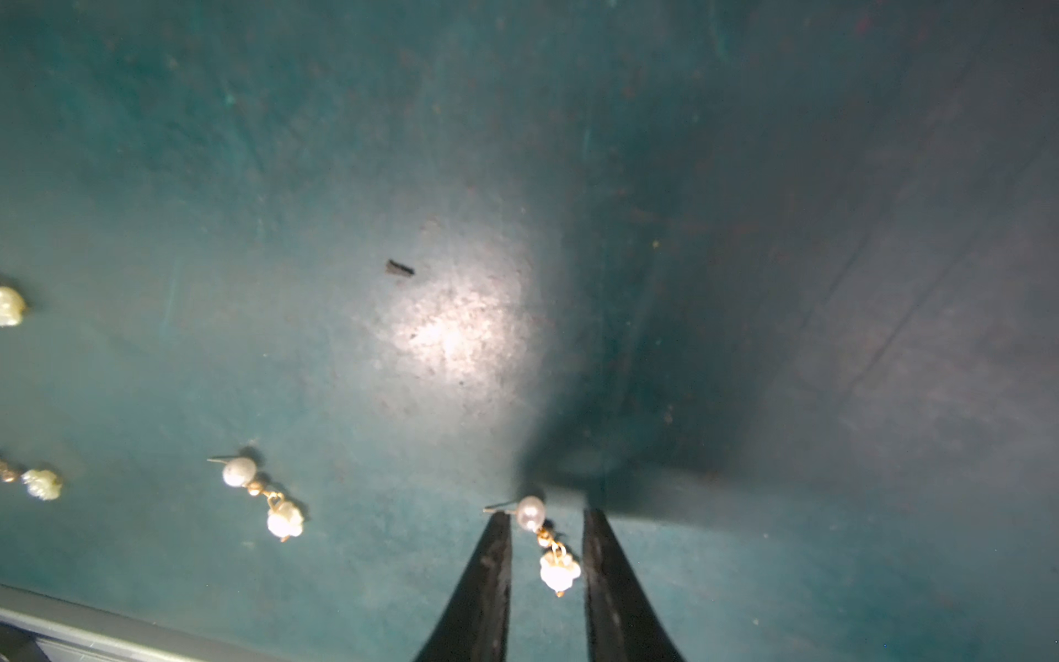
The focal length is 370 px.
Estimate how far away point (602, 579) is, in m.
0.08
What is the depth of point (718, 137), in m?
0.07
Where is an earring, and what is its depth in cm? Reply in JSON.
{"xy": [284, 520], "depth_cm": 12.0}
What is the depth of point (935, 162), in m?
0.06
